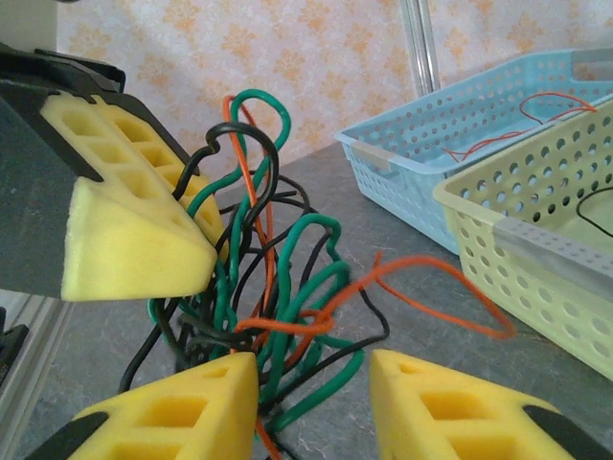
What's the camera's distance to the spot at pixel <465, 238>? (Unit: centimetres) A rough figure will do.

~24 centimetres

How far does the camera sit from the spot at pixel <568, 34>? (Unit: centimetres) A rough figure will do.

~48 centimetres

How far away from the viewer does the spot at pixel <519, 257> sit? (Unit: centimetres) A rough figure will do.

~20 centimetres

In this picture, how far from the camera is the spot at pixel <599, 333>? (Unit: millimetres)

~174 millimetres

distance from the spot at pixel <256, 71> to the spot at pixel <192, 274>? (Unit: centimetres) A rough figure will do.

~61 centimetres

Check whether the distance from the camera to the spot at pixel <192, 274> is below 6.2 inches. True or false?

true

